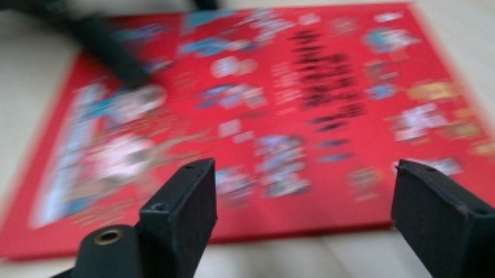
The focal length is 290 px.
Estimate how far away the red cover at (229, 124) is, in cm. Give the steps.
Physical span ≈ 24.8 cm
Edge pixels: (38, 140), (469, 105)
Span in the image = √((469 − 38)² + (140 − 105)²) = 432 px
Distance from the camera = focal length × physical span / span in the image = 290 × 24.8 / 432 = 16.6 cm
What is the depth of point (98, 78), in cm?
17.8
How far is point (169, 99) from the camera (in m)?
0.168
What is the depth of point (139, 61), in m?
0.161
